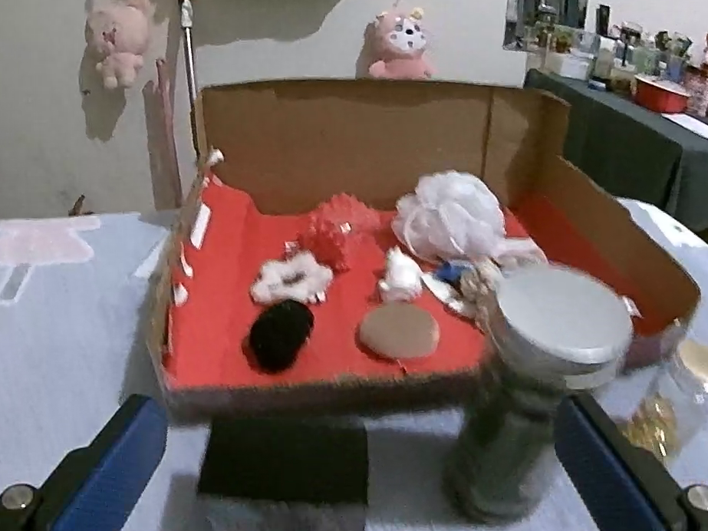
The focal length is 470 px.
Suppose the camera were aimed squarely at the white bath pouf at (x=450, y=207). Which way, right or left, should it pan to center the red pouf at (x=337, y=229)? left
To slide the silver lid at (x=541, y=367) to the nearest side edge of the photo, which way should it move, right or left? right
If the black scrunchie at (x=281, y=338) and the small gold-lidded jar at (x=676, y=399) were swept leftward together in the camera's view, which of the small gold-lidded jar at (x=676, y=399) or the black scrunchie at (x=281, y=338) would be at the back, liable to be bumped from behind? the small gold-lidded jar
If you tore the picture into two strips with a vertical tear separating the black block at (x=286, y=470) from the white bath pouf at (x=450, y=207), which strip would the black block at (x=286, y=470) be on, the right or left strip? left
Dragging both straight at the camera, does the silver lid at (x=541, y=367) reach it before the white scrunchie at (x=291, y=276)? yes
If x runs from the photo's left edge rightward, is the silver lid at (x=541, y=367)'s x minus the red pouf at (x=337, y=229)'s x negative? no
